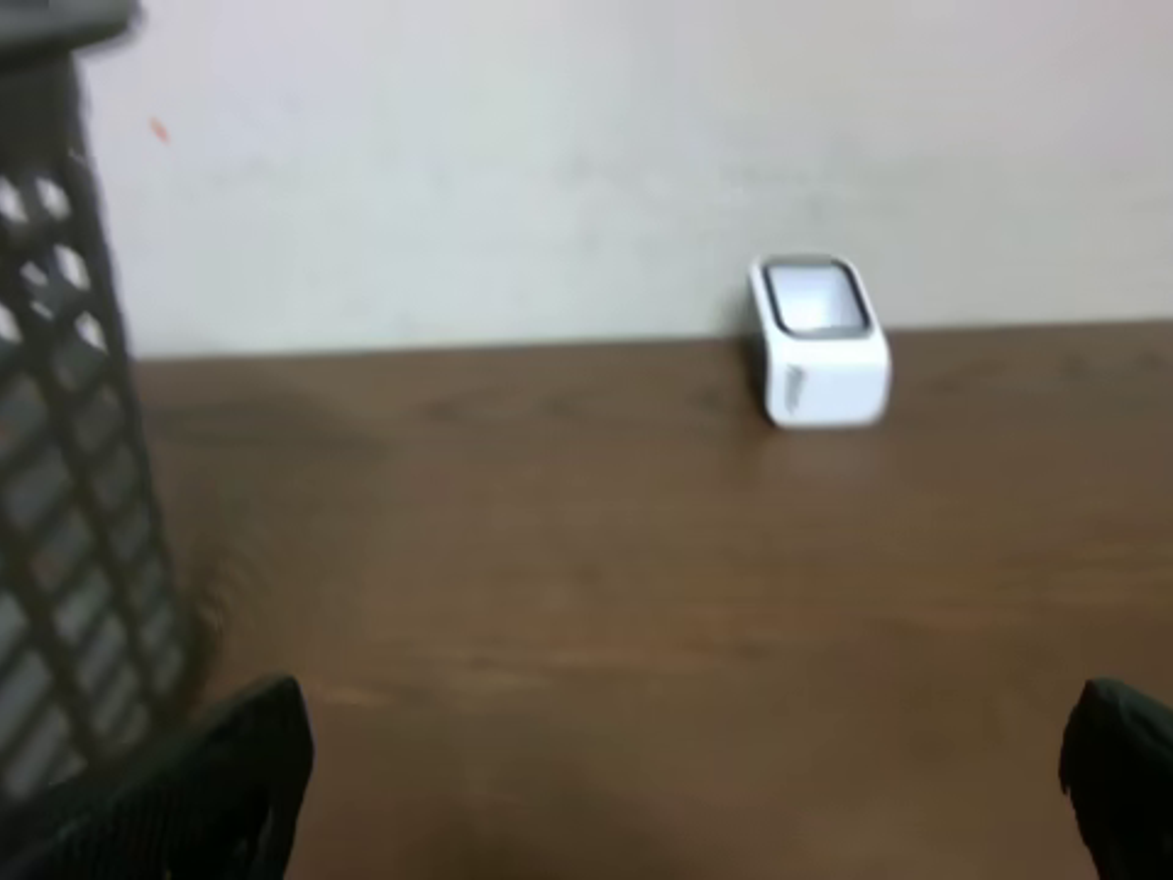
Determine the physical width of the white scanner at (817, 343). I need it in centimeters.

A grasp on the white scanner at (817, 343) requires a jaw opening of about 8.7 centimetres.

